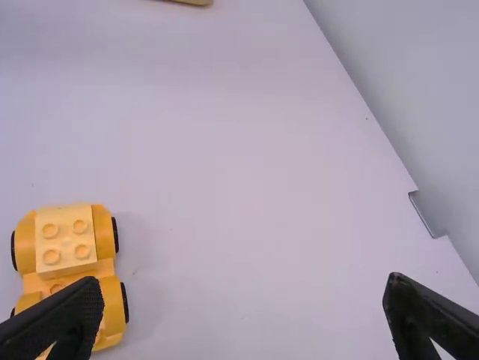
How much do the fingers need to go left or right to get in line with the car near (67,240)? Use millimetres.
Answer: Left: 106 mm.
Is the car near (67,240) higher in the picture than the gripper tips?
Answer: Yes.
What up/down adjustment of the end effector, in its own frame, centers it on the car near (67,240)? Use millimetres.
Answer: Down: 36 mm.
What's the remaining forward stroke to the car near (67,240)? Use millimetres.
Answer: 73 mm.
